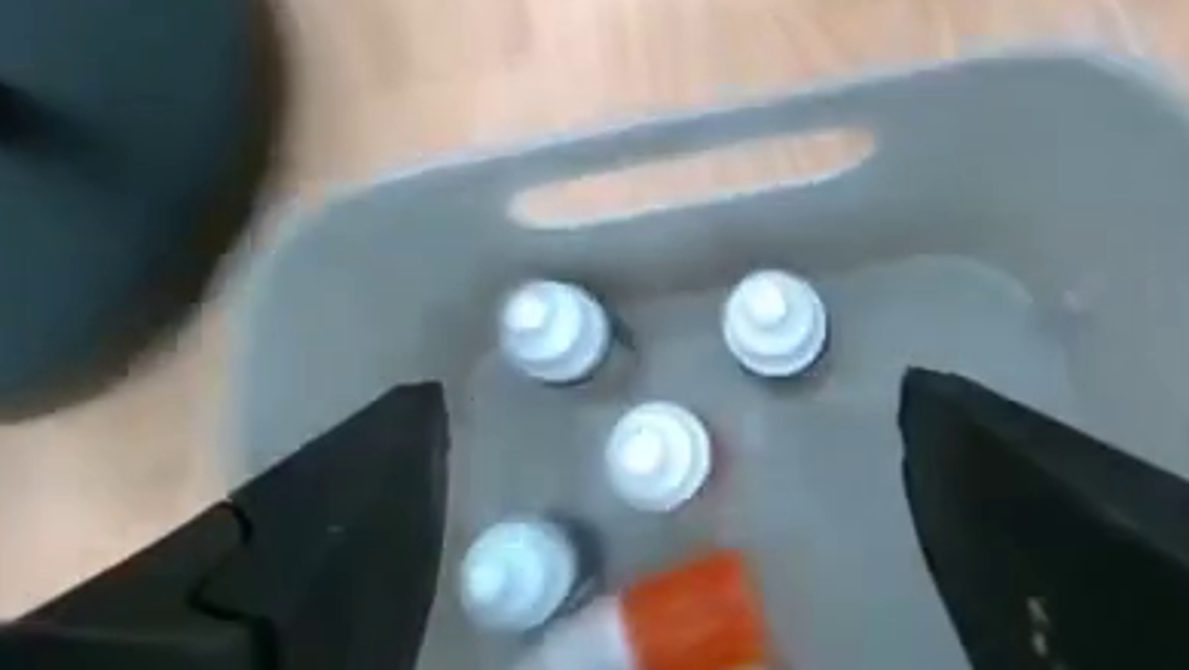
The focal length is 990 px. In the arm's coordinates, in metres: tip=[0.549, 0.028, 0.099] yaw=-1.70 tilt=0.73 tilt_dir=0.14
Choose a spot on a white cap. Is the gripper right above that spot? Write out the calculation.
White cap: pixel (774, 313)
Spot straight below the gripper: (741, 482)
Gap right in the image: about 0.010 m
Gap up in the image: about 0.024 m
Image right, in the arm's axes = (cos(yaw), sin(yaw)) = (cos(-1.70), sin(-1.70)) = (-0.129, -0.992)
Image up, in the arm's axes = (-sin(yaw), cos(yaw)) = (0.992, -0.129)
Move = gap right * image right + gap up * image up = 0.010 * (-0.129, -0.992) + 0.024 * (0.992, -0.129) = (0.023, -0.013) m
Target = tip + move = (0.549, 0.028) + (0.023, -0.013) = (0.572, 0.015) m
Length of the move = sqrt(0.023^2 + (-0.013)^2) = 0.026 m
Lined up (within 0.02 m)? 0.026 >= 0.02, so no
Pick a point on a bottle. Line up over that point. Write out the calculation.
Bottle: pixel (673, 631)
Spot straight below the gripper: (741, 482)
Gap right in the image: about -0.014 m
Gap up in the image: about -0.027 m
Image right, in the arm's axes = (cos(yaw), sin(yaw)) = (cos(-1.70), sin(-1.70)) = (-0.129, -0.992)
Image up, in the arm's axes = (-sin(yaw), cos(yaw)) = (0.992, -0.129)
Move = gap right * image right + gap up * image up = -0.014 * (-0.129, -0.992) + (-0.027) * (0.992, -0.129) = (-0.025, 0.017) m
Target = tip + move = (0.549, 0.028) + (-0.025, 0.017) = (0.524, 0.045) m
Length of the move = sqrt((-0.025)^2 + 0.017^2) = 0.030 m
Lined up before the move (within 0.02 m)? 0.030 >= 0.02, so no
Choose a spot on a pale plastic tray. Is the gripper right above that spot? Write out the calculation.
Pale plastic tray: pixel (1019, 246)
Spot straight below the gripper: (741, 482)
Gap right in the image: about 0.054 m
Gap up in the image: about 0.039 m
Image right, in the arm's axes = (cos(yaw), sin(yaw)) = (cos(-1.70), sin(-1.70)) = (-0.129, -0.992)
Image up, in the arm's axes = (-sin(yaw), cos(yaw)) = (0.992, -0.129)
Move = gap right * image right + gap up * image up = 0.054 * (-0.129, -0.992) + 0.039 * (0.992, -0.129) = (0.032, -0.059) m
Target = tip + move = (0.549, 0.028) + (0.032, -0.059) = (0.581, -0.031) m
Length of the move = sqrt(0.032^2 + (-0.059)^2) = 0.067 m
Lined up (within 0.02 m)? 0.067 >= 0.02, so no
